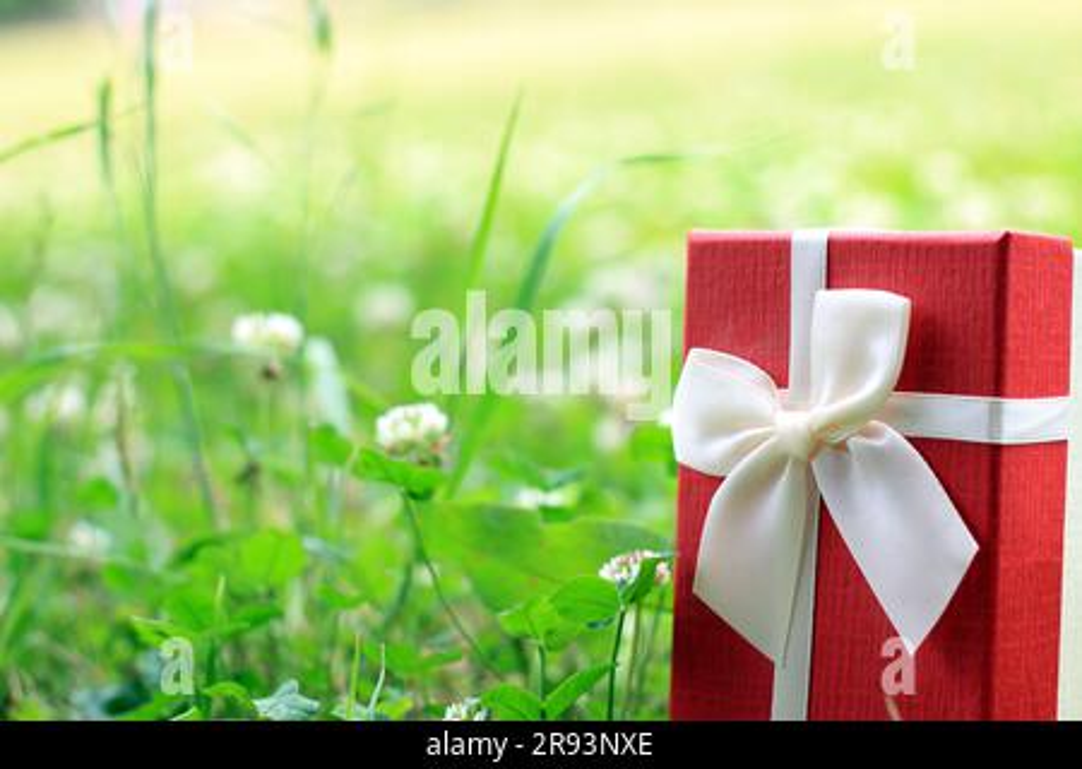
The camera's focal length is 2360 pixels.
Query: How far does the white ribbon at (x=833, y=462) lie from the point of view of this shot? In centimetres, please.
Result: It's roughly 58.8 centimeters from the lens.
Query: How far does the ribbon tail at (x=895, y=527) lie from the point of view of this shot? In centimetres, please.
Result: It's roughly 57.2 centimeters from the lens.
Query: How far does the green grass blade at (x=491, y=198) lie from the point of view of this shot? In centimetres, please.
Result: It's roughly 68.8 centimeters from the lens.
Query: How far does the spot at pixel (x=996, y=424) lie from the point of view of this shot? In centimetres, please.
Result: It's roughly 55.9 centimeters from the lens.
